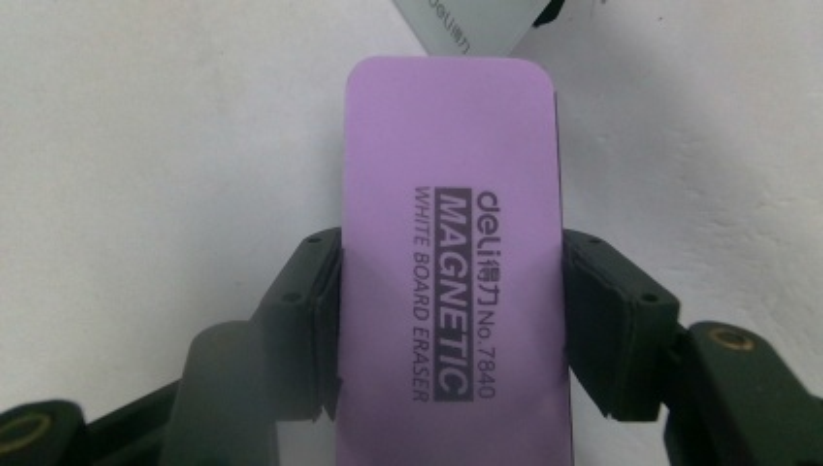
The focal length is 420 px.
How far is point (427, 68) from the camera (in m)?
0.088
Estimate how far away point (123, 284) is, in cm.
12.1
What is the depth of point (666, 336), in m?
0.067
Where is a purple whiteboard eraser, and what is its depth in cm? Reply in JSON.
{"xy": [455, 369], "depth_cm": 7.8}
